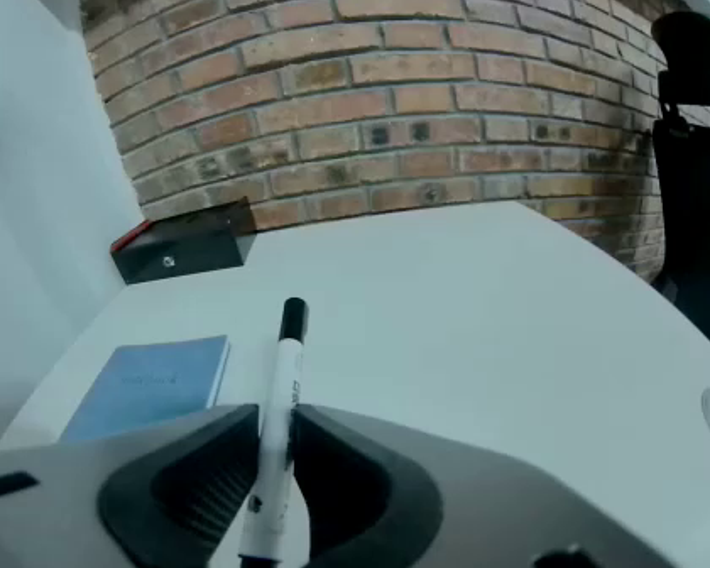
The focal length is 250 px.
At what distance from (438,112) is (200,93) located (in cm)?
43.2

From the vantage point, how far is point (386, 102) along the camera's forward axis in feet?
1.34

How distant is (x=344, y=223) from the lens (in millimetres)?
486

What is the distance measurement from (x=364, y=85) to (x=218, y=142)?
280mm

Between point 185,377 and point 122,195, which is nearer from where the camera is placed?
point 185,377

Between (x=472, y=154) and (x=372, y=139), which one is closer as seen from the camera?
(x=372, y=139)

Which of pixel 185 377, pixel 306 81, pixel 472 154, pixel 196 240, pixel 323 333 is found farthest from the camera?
pixel 472 154

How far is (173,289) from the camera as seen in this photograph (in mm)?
322

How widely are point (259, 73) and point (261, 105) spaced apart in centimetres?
5.7

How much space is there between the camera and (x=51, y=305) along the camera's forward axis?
0.21 meters

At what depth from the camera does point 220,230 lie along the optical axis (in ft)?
1.09

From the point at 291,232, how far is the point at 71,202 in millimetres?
403

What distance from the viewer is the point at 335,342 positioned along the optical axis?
0.762 ft

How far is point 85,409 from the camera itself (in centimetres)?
13.6

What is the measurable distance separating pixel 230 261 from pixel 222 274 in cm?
2.6

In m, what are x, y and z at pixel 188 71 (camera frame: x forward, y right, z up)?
(0.305, -0.265, 0.383)

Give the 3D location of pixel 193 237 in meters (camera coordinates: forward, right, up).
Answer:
(0.328, -0.239, 0.072)

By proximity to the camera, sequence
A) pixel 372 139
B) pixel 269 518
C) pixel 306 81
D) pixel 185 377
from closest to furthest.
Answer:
pixel 269 518, pixel 185 377, pixel 306 81, pixel 372 139

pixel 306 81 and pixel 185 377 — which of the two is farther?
pixel 306 81

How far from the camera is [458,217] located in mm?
472

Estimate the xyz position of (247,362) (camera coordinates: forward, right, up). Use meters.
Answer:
(0.211, -0.094, -0.073)

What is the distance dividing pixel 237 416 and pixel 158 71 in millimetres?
566

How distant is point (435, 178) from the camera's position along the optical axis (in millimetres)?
496
